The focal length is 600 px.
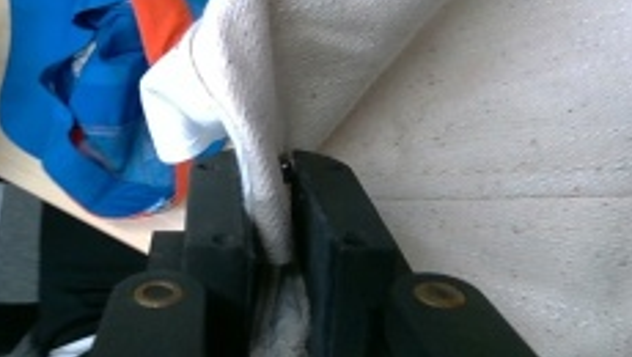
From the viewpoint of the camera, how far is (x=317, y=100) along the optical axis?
13.2 cm

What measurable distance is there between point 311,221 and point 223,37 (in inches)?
1.26

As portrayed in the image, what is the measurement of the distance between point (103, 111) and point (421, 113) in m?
0.29

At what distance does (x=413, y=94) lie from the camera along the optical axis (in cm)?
16.4

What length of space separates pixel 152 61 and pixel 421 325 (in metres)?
0.32

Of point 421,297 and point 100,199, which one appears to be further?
point 100,199

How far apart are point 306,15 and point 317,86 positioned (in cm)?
2.1

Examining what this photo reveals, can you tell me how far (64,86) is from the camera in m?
0.44

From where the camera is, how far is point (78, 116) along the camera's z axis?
0.41 m

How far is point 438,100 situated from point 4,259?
165.6cm

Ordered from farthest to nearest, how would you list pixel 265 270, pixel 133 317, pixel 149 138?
pixel 149 138
pixel 265 270
pixel 133 317

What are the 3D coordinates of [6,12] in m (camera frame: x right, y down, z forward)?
(-0.273, -0.148, 0.488)

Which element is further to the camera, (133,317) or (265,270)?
(265,270)

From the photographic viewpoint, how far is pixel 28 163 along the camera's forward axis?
49.4 cm

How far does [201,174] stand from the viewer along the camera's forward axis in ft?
0.33

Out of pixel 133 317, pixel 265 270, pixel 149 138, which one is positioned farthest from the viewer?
pixel 149 138

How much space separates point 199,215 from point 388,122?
9.1 cm

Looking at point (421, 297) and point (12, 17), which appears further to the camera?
point (12, 17)

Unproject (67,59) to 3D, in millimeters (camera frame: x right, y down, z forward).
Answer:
(-194, -94, 441)

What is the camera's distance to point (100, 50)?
381mm

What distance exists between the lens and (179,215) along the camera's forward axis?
1.380 ft

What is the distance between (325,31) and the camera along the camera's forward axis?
0.385ft

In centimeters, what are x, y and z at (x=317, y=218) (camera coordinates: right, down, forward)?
(0.0, 0.6, 8.6)
